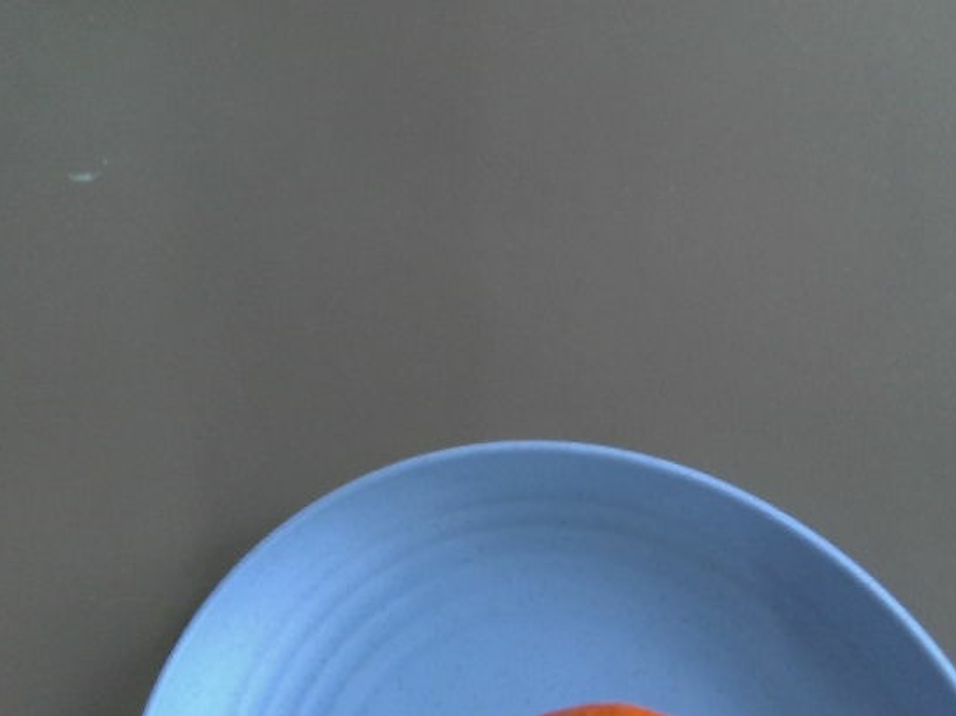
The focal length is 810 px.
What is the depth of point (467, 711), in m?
0.22
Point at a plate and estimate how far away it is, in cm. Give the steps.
Position in the image: (493, 599)
Endpoints: (178, 643), (935, 643)
Span in the image = 935 - 178 = 757 px
True span ≈ 18.8 cm
Depth = focal length × true span / span in the image = 810 × 18.8 / 757 = 20.1 cm
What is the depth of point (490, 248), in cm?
23.8
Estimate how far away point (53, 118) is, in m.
0.27
